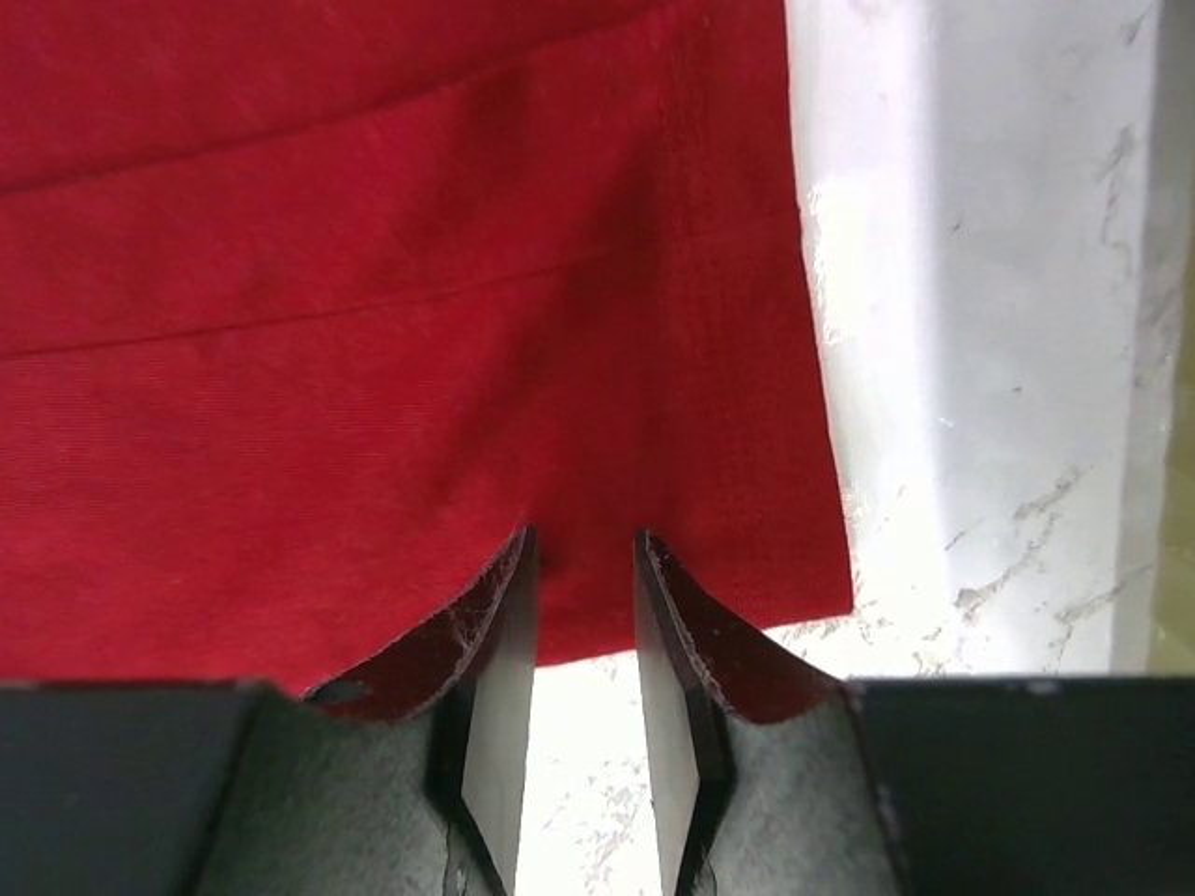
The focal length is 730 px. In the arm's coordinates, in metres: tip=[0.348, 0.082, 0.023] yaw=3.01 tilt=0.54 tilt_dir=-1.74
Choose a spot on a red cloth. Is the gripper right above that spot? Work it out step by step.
Red cloth: pixel (379, 284)
Going straight down, the gripper lands at: (583, 525)
Gap right in the image ≈ -0.038 m
Gap up in the image ≈ 0.052 m
Image right, in the arm's axes = (cos(yaw), sin(yaw)) = (cos(3.01), sin(3.01)) = (-0.991, 0.131)
Image up, in the arm's axes = (-sin(yaw), cos(yaw)) = (-0.131, -0.991)
Move = gap right × image right + gap up × image up = -0.038 × (-0.991, 0.131) + 0.052 × (-0.131, -0.991) = (0.031, -0.057) m
Target = tip + move = (0.348, 0.082) + (0.031, -0.057) = (0.379, 0.025) m
Distance to move = √(0.031² + (-0.057)²) = 0.065 m
Lined up (within 0.02 m)? 0.065 ≥ 0.02, so no
